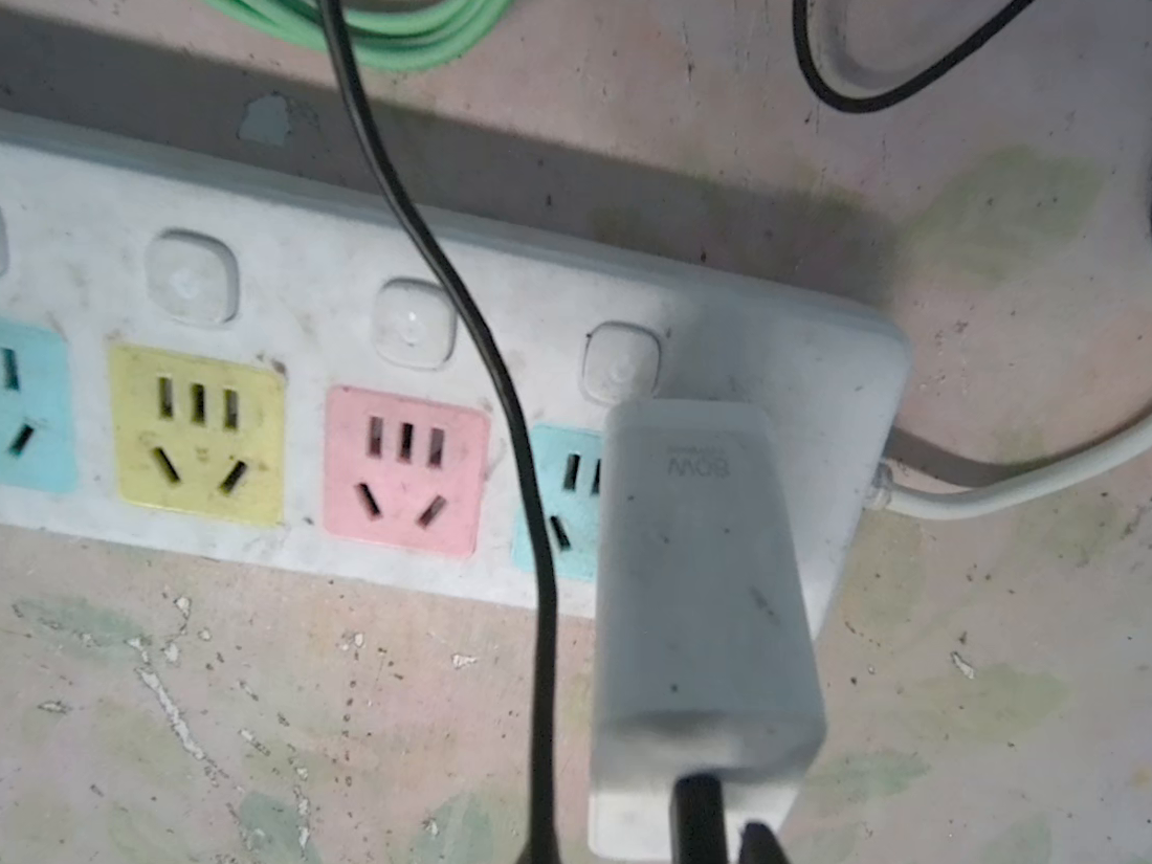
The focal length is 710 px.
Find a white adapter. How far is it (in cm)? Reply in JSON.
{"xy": [705, 693], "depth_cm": 9.1}
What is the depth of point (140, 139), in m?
0.155
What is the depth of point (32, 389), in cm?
14.2
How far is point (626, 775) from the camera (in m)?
0.094
